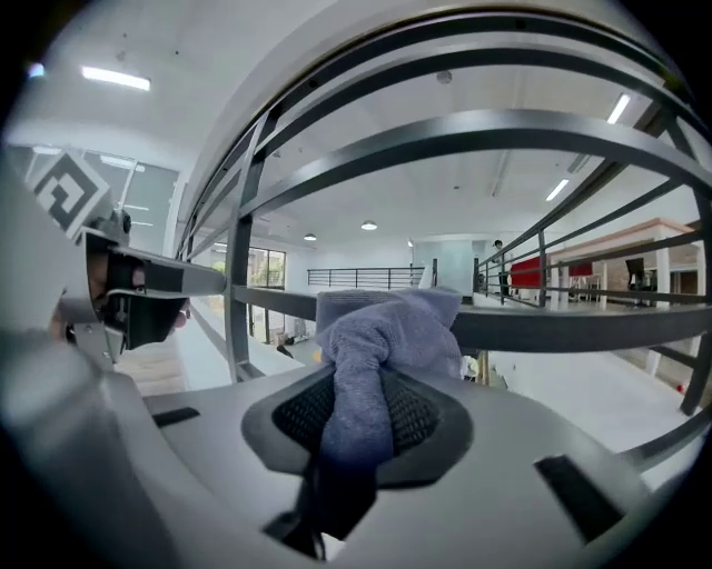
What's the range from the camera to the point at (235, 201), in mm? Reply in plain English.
The depth of the point at (235, 201) is 342 mm.
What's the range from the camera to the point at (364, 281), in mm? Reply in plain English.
The depth of the point at (364, 281) is 7714 mm.
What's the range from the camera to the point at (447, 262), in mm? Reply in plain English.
The depth of the point at (447, 262) is 7284 mm.
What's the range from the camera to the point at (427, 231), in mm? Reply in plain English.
The depth of the point at (427, 231) is 6130 mm.
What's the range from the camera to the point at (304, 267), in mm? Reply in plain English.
The depth of the point at (304, 267) is 9314 mm.
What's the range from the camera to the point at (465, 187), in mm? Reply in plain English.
The depth of the point at (465, 187) is 4796 mm.
